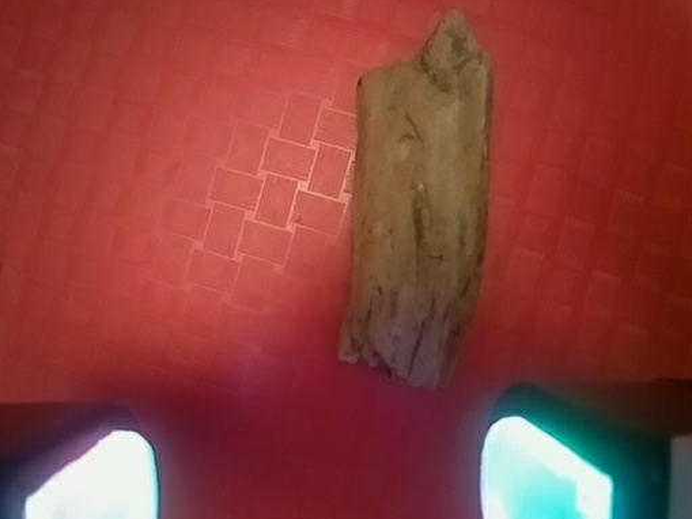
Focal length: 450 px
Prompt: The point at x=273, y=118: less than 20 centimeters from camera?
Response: yes

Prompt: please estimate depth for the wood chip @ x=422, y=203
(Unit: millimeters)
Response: 71 millimeters

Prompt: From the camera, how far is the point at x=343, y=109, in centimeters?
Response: 8.6 centimeters

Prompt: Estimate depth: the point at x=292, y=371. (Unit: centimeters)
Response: 8.7 centimeters

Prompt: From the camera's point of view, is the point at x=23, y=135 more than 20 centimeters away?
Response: no

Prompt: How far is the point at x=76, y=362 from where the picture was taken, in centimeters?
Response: 8.5 centimeters

